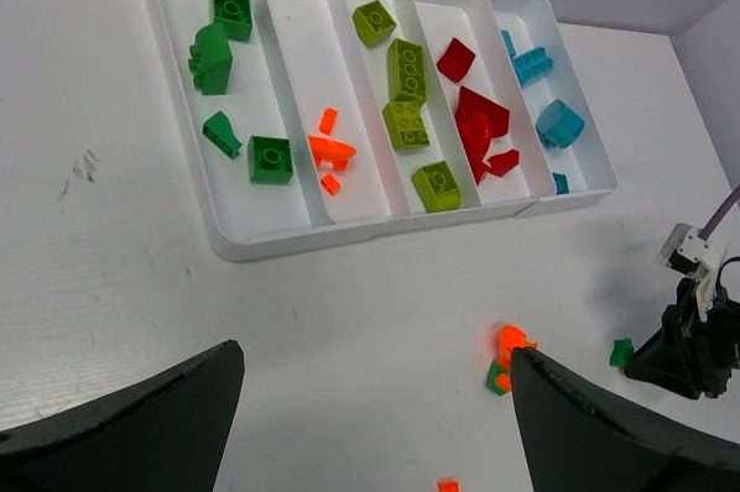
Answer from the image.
A crop window is centered on the orange plastic brick @ (328, 119). To re-center it on the small dark green lego @ (210, 52), which way should it slide, right or left?
1) right 2) left

2)

Spin the picture a full turn in its own plane. Which side of the orange plastic brick @ (328, 119) is the small dark green lego @ (210, 52) on then, right or left?
1) right 2) left

2)

